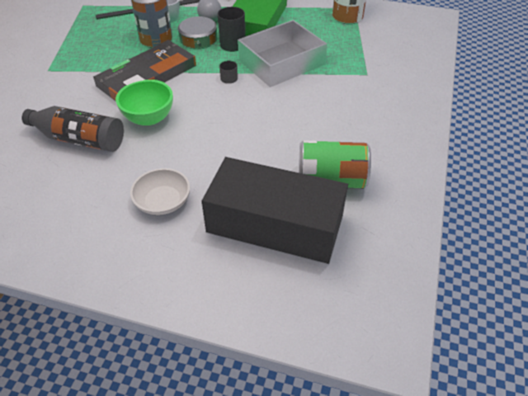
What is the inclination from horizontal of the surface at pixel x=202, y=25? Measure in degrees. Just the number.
0
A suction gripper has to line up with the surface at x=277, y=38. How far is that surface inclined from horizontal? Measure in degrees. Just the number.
90
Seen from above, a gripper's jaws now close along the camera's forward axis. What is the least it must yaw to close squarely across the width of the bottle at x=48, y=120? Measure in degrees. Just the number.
17
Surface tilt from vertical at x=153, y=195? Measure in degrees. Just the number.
89
